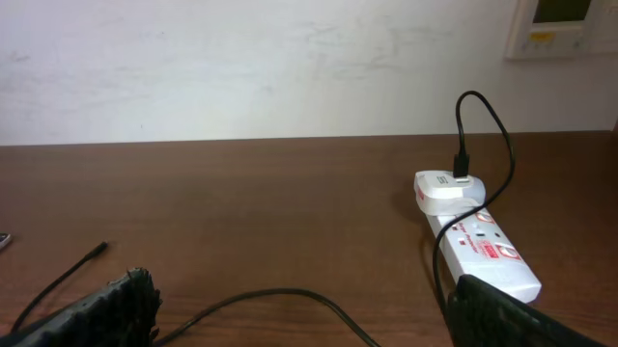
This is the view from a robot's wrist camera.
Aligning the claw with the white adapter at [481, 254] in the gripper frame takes 166mm to the right and 123mm down.
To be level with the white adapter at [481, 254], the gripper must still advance 166mm.
